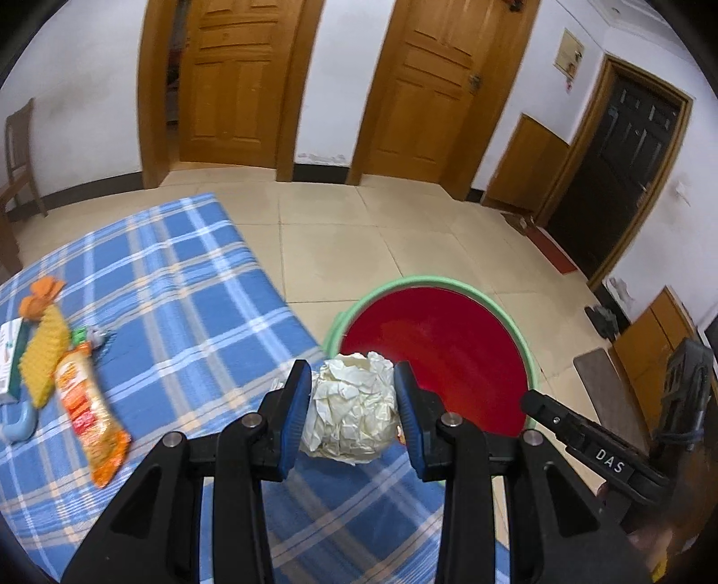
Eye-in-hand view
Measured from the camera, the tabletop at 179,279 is 8.9 in away.
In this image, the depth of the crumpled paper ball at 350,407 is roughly 4.1 in.
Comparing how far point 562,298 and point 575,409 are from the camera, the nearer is point 575,409.
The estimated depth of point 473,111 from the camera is 62.9 in.
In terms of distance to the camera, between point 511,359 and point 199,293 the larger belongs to point 511,359.
